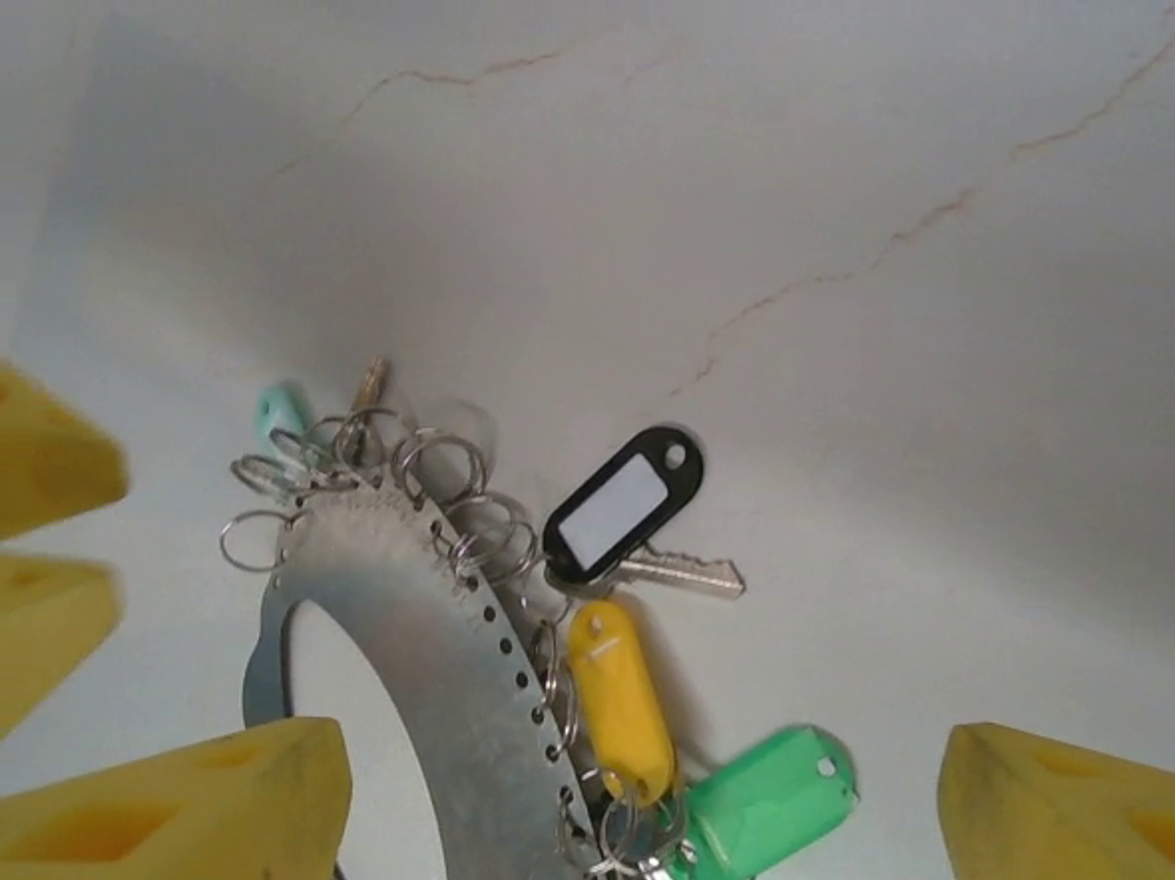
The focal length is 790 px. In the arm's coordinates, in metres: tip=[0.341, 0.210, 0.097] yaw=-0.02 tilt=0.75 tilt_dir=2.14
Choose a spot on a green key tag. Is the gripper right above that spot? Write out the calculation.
Green key tag: at (785, 795)
Spot straight below the gripper: (824, 683)
Error right in the image ≈ -0.009 m
Error up in the image ≈ -0.023 m
Image right, in the arm's axes = (cos(yaw), sin(yaw)) = (cos(-0.02), sin(-0.02)) = (1.000, -0.020)
Image up, in the arm's axes = (-sin(yaw), cos(yaw)) = (0.020, 1.000)
Move = error right · image right + error up · image up = -0.009 · (1.000, -0.020) + (-0.023) · (0.020, 1.000) = (-0.009, -0.023) m
Target = tip + move = (0.341, 0.210) + (-0.009, -0.023) = (0.332, 0.187) m
Distance to move = √((-0.009)² + (-0.023)²) = 0.025 m
Lined up (within 0.02 m)? 0.025 ≥ 0.02, so no
